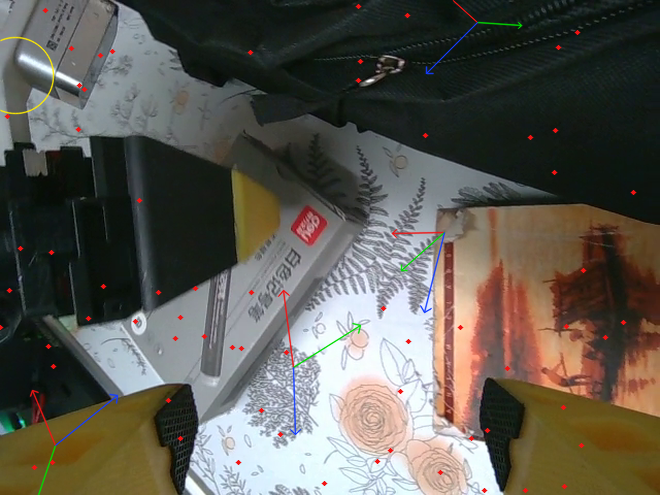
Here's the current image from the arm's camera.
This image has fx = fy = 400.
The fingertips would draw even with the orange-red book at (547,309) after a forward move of 7 cm.
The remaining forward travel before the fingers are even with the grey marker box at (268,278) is 11 cm.
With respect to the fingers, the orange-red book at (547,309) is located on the right.
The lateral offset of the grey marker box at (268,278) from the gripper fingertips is 3 cm to the left.
